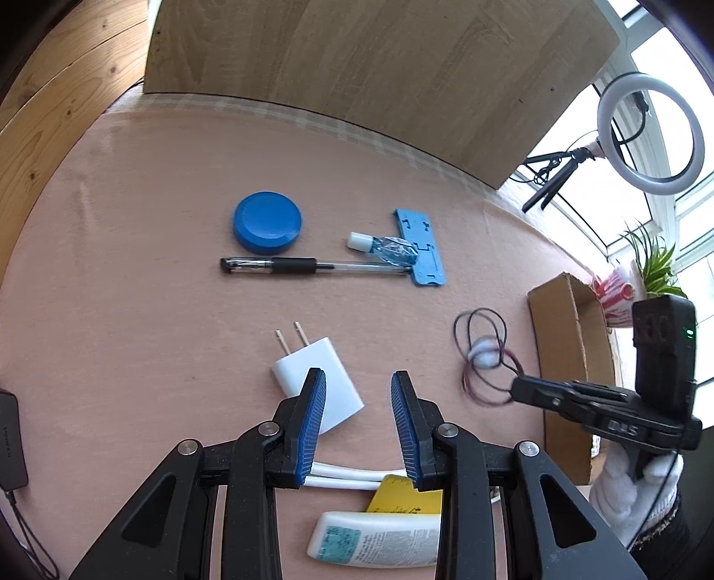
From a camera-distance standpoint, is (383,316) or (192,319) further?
(383,316)

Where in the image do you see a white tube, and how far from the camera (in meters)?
[379,540], 0.120 meters

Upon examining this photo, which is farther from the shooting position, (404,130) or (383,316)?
(404,130)

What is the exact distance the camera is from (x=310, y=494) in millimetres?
141

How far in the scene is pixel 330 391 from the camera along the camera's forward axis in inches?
5.87

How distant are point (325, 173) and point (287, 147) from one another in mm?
49

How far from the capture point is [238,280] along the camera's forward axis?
172 mm

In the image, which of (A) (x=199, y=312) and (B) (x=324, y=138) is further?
(B) (x=324, y=138)

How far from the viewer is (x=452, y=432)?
2.80 inches

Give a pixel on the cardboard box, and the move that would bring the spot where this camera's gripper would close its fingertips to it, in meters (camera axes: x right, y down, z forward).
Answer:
(560, 357), offset (0.233, 0.027, 0.118)

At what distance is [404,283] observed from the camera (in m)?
0.229

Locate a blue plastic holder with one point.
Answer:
(421, 250)

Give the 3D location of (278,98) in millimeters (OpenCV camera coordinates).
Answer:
(-92, -243, 253)

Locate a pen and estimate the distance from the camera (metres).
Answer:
(307, 267), 0.188 metres

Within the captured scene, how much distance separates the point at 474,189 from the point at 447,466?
0.399m

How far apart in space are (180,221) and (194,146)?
0.089 metres

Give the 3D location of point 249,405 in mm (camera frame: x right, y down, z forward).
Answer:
(-63, 60, 148)

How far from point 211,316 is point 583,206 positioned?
40.00 inches

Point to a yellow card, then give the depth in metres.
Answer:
(402, 492), 0.145 metres

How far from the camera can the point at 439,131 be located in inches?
12.34

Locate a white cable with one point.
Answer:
[347,475]

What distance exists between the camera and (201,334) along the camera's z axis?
14.9 cm

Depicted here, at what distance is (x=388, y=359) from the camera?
0.197 meters
